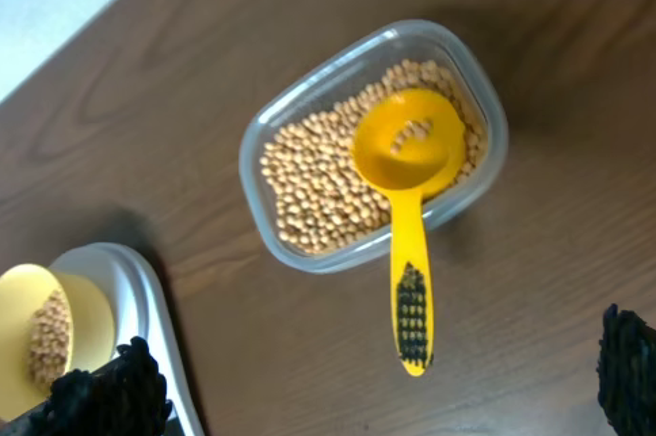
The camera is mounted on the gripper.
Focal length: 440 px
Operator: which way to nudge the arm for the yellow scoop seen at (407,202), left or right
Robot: Should be right.
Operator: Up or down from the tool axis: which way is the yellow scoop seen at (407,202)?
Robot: You'd move down.
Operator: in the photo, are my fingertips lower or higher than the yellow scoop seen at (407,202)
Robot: In the photo, the fingertips appear lower than the yellow scoop seen at (407,202).
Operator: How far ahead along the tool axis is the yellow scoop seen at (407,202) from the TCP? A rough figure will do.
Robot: About 0.15 m, forward only.
